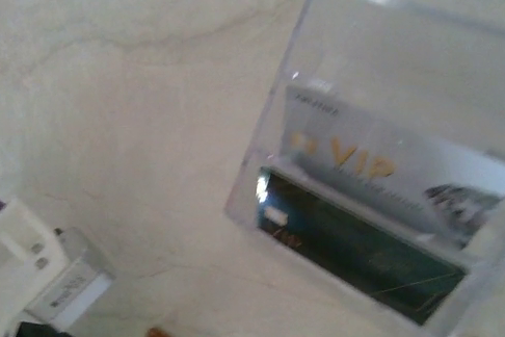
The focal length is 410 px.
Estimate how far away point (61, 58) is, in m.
0.307
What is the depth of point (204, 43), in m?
0.246
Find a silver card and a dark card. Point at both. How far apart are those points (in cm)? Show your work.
Silver card: at (381, 169), depth: about 15.3 cm
Dark card: at (361, 257), depth: about 16.7 cm
Difference in the image plane: about 3.5 cm
Depth difference = 16.7 - 15.3 = 1.4 cm
Straight-line distance = sqrt(difference in the image plane^2 + depth difference^2) = sqrt(3.5^2 + 1.4^2) = 3.8 cm
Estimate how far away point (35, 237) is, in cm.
21.1
